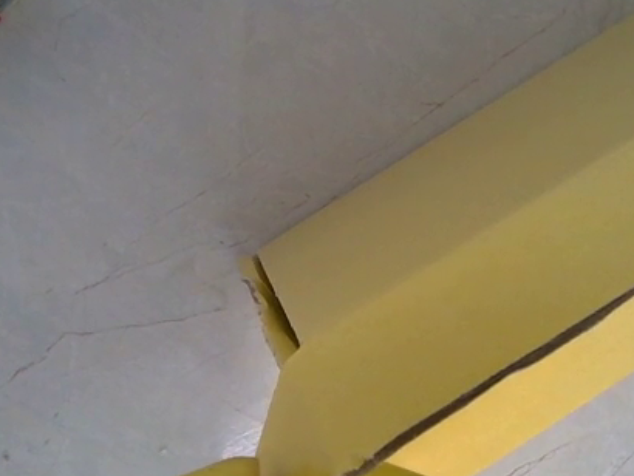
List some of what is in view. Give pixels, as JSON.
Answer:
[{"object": "box", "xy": [537, 197]}]

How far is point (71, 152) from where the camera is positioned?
0.22 meters

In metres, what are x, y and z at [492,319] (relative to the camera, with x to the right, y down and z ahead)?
(0.028, 0.013, 0.098)

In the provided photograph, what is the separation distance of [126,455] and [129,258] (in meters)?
0.08

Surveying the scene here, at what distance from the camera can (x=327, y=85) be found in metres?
0.23

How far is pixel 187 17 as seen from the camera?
21.6 cm

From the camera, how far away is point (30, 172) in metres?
0.21

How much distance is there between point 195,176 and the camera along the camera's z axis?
0.739 ft

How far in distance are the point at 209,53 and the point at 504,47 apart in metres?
0.11

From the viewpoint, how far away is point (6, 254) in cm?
21.8

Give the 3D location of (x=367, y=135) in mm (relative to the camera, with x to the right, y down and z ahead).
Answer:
(19, -39, 233)

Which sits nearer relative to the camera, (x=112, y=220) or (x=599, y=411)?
(x=112, y=220)

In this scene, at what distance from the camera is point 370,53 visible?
9.01 inches

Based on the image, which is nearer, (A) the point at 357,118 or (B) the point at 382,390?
(B) the point at 382,390

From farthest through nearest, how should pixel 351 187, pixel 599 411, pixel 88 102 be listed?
pixel 599 411
pixel 351 187
pixel 88 102

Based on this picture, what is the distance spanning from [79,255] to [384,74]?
0.434 feet

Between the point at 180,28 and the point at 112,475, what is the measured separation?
0.17 metres

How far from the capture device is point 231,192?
0.23 meters
